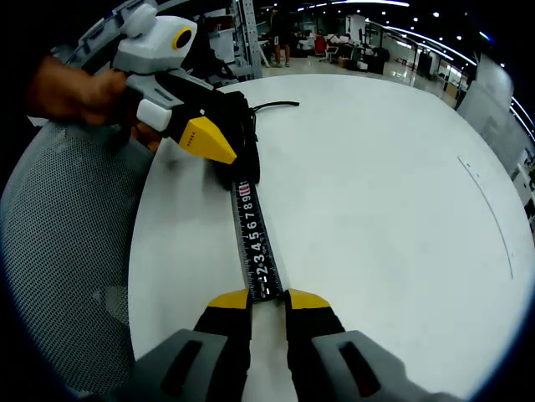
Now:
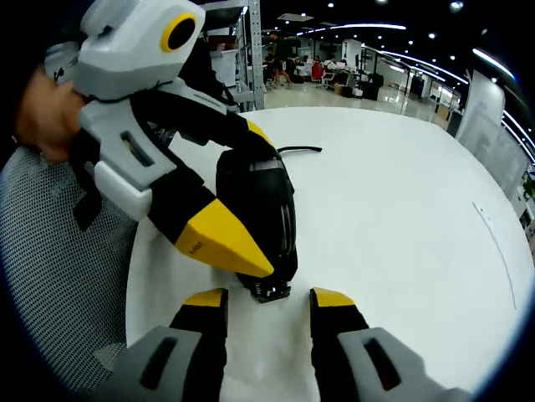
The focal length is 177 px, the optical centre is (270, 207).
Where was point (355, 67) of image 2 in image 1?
[359, 41]
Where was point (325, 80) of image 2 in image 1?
[329, 54]
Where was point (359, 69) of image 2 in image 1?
[363, 43]
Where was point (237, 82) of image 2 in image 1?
[237, 58]
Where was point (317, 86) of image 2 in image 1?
[321, 60]
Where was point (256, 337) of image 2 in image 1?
[229, 222]
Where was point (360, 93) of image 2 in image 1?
[365, 66]
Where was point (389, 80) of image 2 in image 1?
[396, 55]
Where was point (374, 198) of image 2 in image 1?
[339, 135]
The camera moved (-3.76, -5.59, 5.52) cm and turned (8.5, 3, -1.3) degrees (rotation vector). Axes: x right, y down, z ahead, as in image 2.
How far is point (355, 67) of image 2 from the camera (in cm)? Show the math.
Same point in image 1: (359, 41)
Lens distortion: too large to triangulate
Depth ~ 335.7 cm
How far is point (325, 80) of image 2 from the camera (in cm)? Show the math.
Same point in image 1: (329, 54)
Lens distortion: too large to triangulate
Depth ~ 371.8 cm
